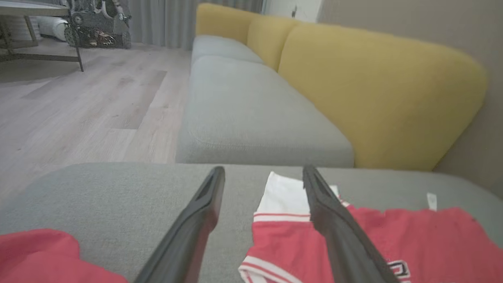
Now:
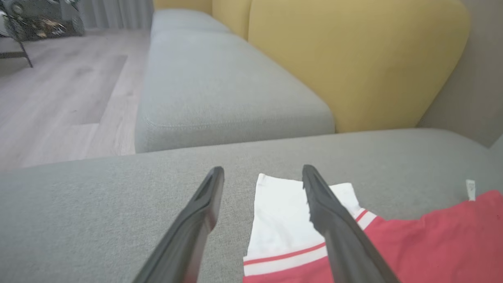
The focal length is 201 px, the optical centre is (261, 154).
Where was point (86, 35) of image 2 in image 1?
[131, 49]
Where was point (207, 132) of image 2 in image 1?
[242, 153]
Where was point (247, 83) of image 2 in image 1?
[279, 114]
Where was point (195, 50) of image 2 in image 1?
[234, 78]
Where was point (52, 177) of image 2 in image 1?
[124, 174]
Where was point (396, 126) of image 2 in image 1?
[412, 169]
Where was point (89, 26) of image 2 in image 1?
[135, 40]
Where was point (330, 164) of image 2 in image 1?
[351, 195]
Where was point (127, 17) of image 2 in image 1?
[170, 38]
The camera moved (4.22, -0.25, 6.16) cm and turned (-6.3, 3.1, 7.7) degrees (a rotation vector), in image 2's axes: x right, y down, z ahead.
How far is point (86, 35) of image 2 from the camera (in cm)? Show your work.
In image 1: (131, 49)
Lens distortion: too large to triangulate
Depth ~ 218.8 cm
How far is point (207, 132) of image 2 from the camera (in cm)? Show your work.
In image 1: (242, 153)
Lens distortion: small
With the camera's turn undone = (242, 153) rotated by (6.3, -3.1, -7.7) degrees = (229, 134)
Shift in x = 229 - 207 = 22 px
Pixels from centre = 229 - 261 = -32 px
Depth = (focal length * move right - pixels from centre * move ahead) / shift = (201 * 4.22 - (-32) * 6.16) / 22 = (848.22 - (-197.12)) / 22 = 1045.34 / 22 = 47.5 cm
